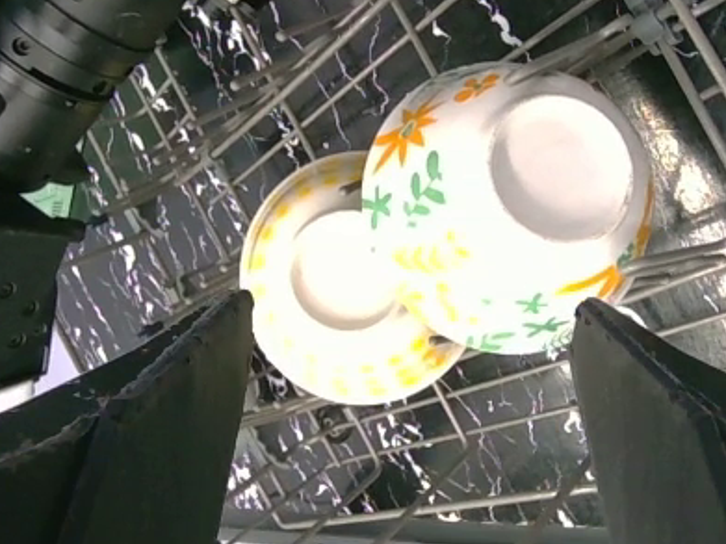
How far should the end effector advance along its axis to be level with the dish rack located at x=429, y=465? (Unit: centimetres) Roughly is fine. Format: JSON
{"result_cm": 12}
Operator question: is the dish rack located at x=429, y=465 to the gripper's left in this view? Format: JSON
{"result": false}
